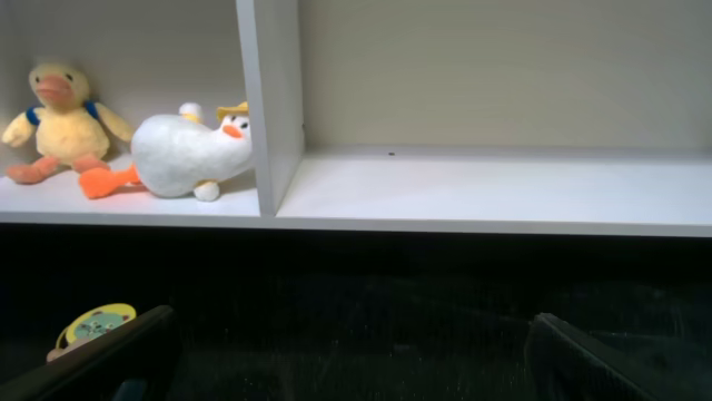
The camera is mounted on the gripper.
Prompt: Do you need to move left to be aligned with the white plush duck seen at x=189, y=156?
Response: yes

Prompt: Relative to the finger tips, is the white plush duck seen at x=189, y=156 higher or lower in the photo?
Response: higher

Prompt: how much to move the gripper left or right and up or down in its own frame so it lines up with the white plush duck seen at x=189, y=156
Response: 14.7 cm to the left, then 3.9 cm down

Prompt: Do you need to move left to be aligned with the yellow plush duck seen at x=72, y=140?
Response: yes

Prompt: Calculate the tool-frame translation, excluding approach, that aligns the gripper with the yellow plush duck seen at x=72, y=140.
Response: 30.2 cm to the left, then 4.8 cm down

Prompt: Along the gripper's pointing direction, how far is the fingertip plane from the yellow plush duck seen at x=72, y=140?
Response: 28.8 cm

